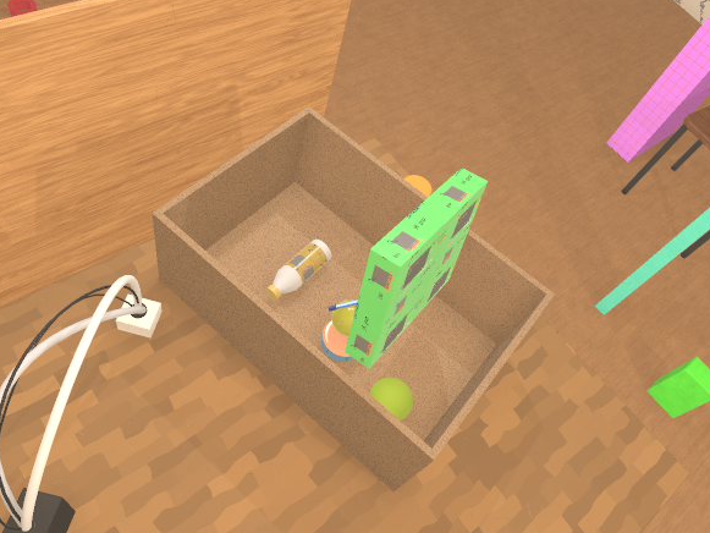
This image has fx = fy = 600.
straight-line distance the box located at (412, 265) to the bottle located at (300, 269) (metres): 0.379
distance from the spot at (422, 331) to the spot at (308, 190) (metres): 0.412
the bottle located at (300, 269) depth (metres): 1.196
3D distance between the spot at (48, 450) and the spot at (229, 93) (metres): 0.859
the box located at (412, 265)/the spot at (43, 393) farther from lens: spot at (43, 393)
